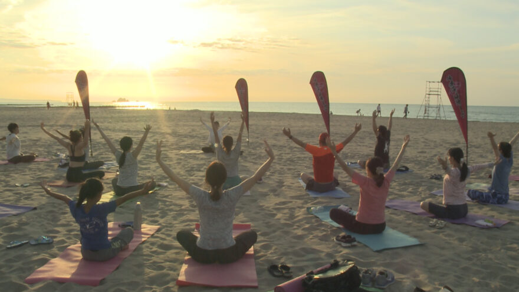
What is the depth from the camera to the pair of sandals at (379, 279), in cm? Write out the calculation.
Opposite edges: (360, 277), (395, 280)
Actual span across the view: about 38.0 cm
Span in pixels = sqrt((395 - 360)^2 + (280 - 277)^2) = 35 px
Focal length: about 360 px
Distance from the camera = focal length * actual span / span in pixels = 360 * 38.0 / 35 = 390.9 cm
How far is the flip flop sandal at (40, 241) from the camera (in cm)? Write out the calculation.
Opposite edges: (28, 241), (53, 239)
Actual span across the view: about 35.4 cm
Span in pixels = sqrt((53 - 28)^2 + (241 - 239)^2) = 25 px
Distance from the camera = focal length * actual span / span in pixels = 360 * 35.4 / 25 = 509.8 cm
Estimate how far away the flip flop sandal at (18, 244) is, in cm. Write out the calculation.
Opposite edges: (6, 246), (28, 241)
Actual span across the view: about 32.9 cm
Span in pixels = sqrt((28 - 6)^2 + (246 - 241)^2) = 23 px
Distance from the camera = focal length * actual span / span in pixels = 360 * 32.9 / 23 = 515.0 cm
